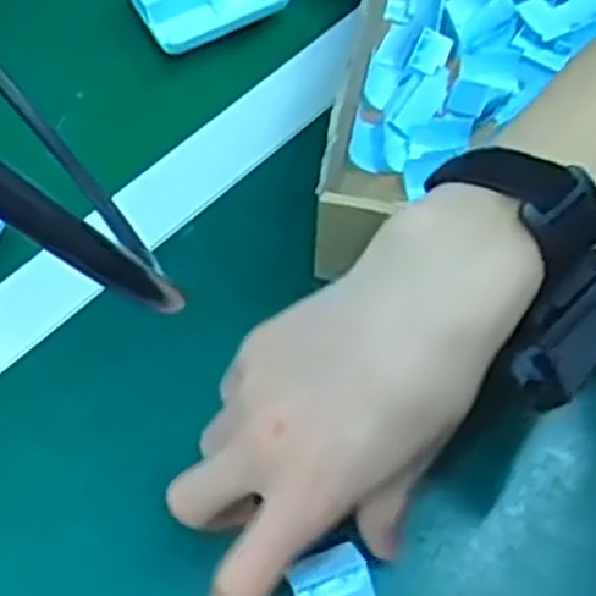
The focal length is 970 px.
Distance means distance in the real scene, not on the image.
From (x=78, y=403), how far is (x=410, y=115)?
23.0 cm

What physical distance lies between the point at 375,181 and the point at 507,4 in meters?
0.13

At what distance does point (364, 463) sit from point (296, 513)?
0.03 m

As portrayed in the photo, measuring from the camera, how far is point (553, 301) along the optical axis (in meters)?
0.37

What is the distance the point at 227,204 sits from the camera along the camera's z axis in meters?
0.50

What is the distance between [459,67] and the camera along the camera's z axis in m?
0.54

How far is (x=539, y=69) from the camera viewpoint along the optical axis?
54.2 cm

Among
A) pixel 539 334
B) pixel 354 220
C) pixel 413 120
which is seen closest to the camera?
pixel 539 334

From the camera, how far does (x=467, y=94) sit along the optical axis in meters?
0.52

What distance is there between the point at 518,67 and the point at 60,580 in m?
0.36

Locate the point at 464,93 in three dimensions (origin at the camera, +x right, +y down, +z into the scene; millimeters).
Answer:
(88, -109, 523)

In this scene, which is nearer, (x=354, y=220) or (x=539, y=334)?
(x=539, y=334)

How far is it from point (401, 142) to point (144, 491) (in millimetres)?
225

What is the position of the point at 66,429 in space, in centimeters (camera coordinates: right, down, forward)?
(-11.2, 6.3, 45.9)

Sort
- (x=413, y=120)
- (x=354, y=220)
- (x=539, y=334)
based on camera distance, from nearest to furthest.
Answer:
(x=539, y=334) < (x=354, y=220) < (x=413, y=120)

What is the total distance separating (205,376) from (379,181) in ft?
0.46

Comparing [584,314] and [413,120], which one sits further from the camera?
[413,120]

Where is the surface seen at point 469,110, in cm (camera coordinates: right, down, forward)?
(9.0, -9.9, 52.0)

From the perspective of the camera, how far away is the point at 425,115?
20.54 inches

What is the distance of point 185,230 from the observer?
1.633 ft

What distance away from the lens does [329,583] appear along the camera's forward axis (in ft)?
1.34

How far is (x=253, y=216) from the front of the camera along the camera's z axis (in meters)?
0.49
